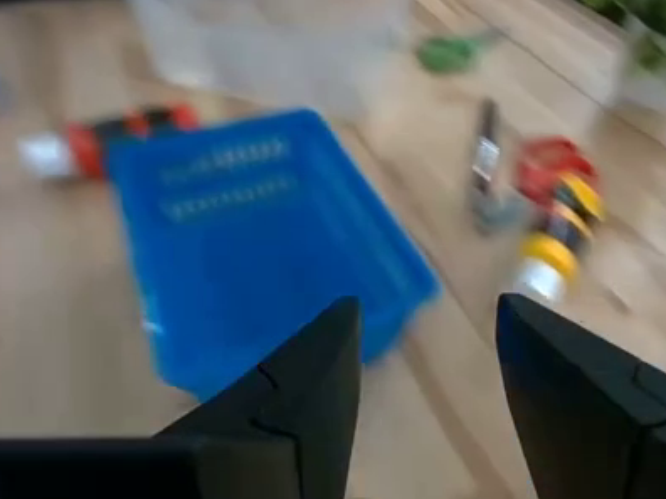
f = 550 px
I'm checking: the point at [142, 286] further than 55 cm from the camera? No.
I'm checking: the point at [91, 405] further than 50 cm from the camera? No.
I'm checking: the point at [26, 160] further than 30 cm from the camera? Yes.
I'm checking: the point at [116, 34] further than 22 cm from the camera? Yes.
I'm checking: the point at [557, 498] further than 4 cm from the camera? Yes.
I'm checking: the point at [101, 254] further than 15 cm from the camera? Yes.
